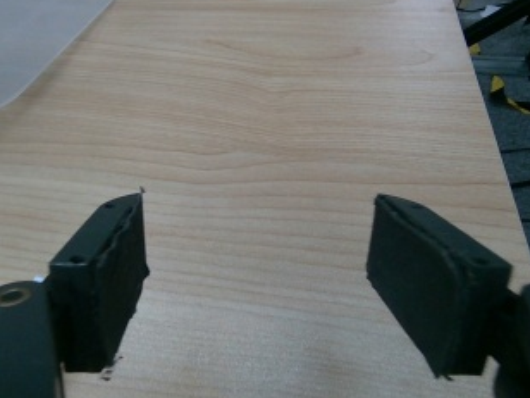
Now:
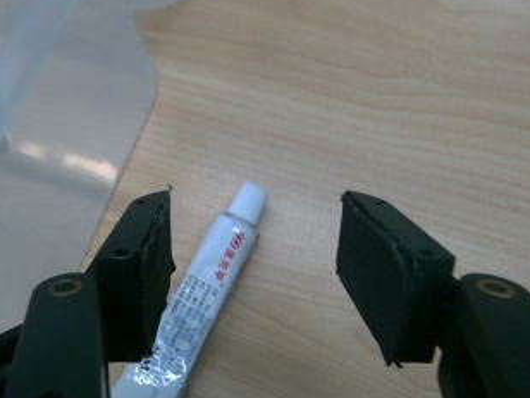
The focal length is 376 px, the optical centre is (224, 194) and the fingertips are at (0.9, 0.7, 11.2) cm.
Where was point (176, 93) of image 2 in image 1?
out of view
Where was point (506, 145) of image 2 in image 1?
[341, 202]
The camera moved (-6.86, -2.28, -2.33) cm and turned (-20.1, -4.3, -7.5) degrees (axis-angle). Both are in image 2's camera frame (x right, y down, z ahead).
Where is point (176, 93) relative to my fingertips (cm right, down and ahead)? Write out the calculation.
In image 1: out of view, so can't triangulate
Depth by eye ≈ 20.2 cm
Right of the camera = (x - centre x) · depth / focal length = (176 - 224) · 20.2 / 376 = -2.6 cm
Down from the camera = (y - centre y) · depth / focal length = (93 - 194) · 20.2 / 376 = -5.4 cm
Offset = (right, down, depth) - fingertips = (-2.6, -5.4, 20.2) - (0.9, 0.7, 11.2) = (-3.5, -6.1, 9.0) cm
Is that point where the fingertips would close? no
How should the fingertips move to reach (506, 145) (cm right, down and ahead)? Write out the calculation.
In image 1: (341, 202)
Lens distortion: small
With the camera's turn undone = (341, 202) rotated by (20.1, 4.3, 7.5) degrees = (387, 83)
Shift in x = 387 - 506 = -119 px
Pixels from centre = 387 - 224 = 163 px
Depth = (focal length · move right - pixels from centre · move ahead) / shift = (376 · (-6.86) - 163 · (-2.33)) / (-119) = (-2579.36 - (-379.79)) / (-119) = -2199.57 / (-119) = 18.5 cm
Right of the camera ≈ 14.1 cm
Down from the camera ≈ -2.4 cm
Offset = (right, down, depth) - fingertips = (14.1, -2.4, 18.5) - (0.9, 0.7, 11.2) = (13.2, -3.1, 7.3) cm
Is that point where the fingertips would close? no
